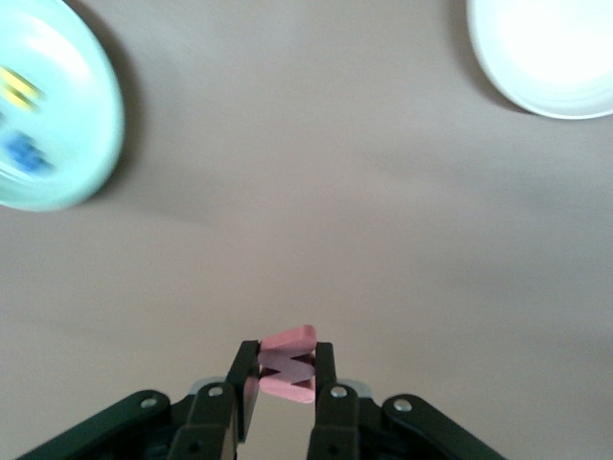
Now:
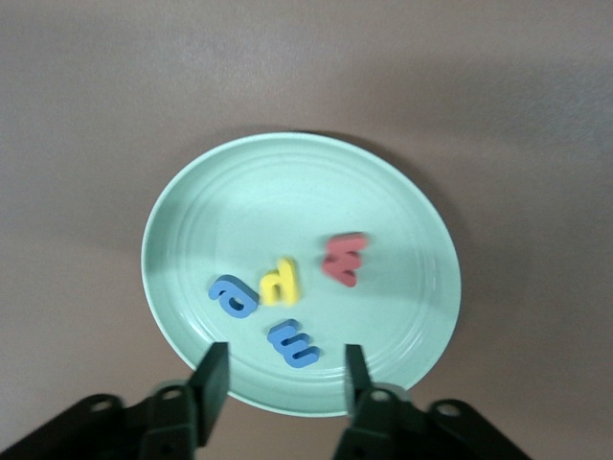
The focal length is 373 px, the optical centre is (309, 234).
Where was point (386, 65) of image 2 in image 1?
out of view
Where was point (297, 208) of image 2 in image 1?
[17, 38]
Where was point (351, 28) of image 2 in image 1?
out of view
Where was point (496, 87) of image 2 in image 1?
out of view
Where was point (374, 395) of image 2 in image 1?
on the gripper
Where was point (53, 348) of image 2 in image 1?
out of view
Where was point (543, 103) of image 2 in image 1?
out of view
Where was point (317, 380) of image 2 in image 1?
[48, 188]
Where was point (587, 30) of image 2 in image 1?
out of view
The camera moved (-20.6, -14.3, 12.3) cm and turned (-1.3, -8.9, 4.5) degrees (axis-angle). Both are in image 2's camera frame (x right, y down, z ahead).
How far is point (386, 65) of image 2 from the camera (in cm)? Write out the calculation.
In image 1: out of view, so can't triangulate
Depth ~ 19.9 cm
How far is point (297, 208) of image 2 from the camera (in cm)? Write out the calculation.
In image 1: (17, 38)
Lens distortion: small
Corrected for the turn = (17, 38) rotated by (1.3, 8.9, -4.5) degrees = (86, 67)
Parallax in x = 86 - 297 = -211 px
Pixels from centre = 86 - 309 = -223 px
Depth = (focal length * move right - pixels from centre * move ahead) / parallax = (373 * (-20.6) - (-223) * 12.3) / (-211) = (-7683.8 - (-2742.9)) / (-211) = -4940.9 / (-211) = 23.4 cm
